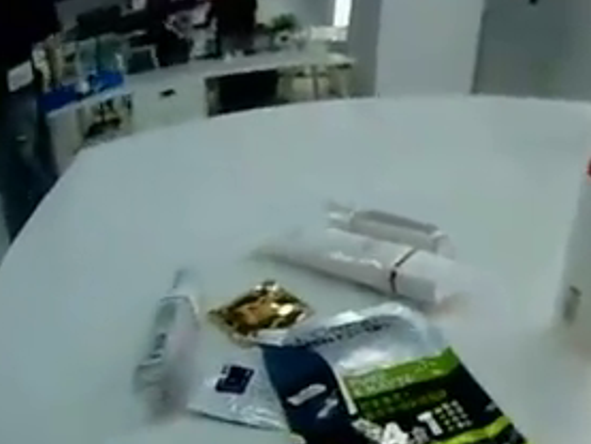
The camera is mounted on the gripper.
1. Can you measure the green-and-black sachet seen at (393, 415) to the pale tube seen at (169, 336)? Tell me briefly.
It comes to 15.2 centimeters.
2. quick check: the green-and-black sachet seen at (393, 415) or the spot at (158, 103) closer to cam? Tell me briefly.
The green-and-black sachet seen at (393, 415), by the look of it.
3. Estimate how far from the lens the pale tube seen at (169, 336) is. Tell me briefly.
Maybe 28.4 centimeters.
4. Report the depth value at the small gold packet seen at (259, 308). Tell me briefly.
Maybe 34.4 centimeters.
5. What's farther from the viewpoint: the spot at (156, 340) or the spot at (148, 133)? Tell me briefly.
The more distant is the spot at (148, 133).
